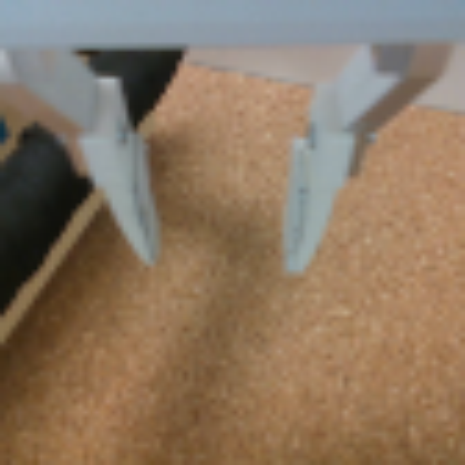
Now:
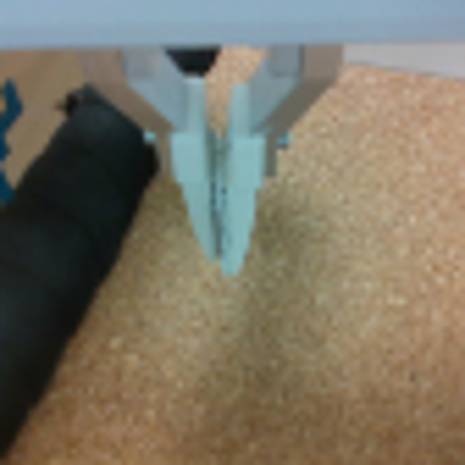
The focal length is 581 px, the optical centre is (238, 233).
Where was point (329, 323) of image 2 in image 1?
[278, 329]
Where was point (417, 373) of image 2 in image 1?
[350, 377]
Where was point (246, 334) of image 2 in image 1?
[203, 336]
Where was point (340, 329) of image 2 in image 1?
[287, 335]
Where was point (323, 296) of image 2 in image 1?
[276, 305]
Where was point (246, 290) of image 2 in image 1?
[208, 297]
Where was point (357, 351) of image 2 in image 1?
[298, 355]
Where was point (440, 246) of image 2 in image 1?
[390, 263]
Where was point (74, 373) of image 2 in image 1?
[52, 362]
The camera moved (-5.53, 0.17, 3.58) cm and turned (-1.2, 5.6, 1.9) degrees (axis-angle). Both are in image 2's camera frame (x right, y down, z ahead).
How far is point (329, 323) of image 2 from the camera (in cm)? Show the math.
Match in image 1: (278, 329)
Lens distortion: small
Corrected for the turn = (278, 329) rotated by (1.2, -5.6, -1.9) degrees = (224, 316)
Disparity in x = 224 − 329 = -105 px
Pixels from centre = 224 − 238 = -14 px
Depth = (focal length × move right − pixels from centre × move ahead) ÷ disparity = (581 × (-5.53) − (-14) × 3.58) ÷ (-105) = (-3212.93 − (-50.12)) ÷ (-105) = -3162.81 ÷ (-105) = 30.1 cm
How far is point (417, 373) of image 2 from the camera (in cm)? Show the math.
Match in image 1: (350, 377)
Lens distortion: small
Corrected for the turn = (350, 377) rotated by (1.2, -5.6, -1.9) degrees = (296, 359)
Disparity in x = 296 − 417 = -121 px
Pixels from centre = 296 − 238 = 58 px
Depth = (focal length × move right − pixels from centre × move ahead) ÷ disparity = (581 × (-5.53) − 58 × 3.58) ÷ (-121) = (-3212.93 − 207.64) ÷ (-121) = -3420.57 ÷ (-121) = 28.3 cm
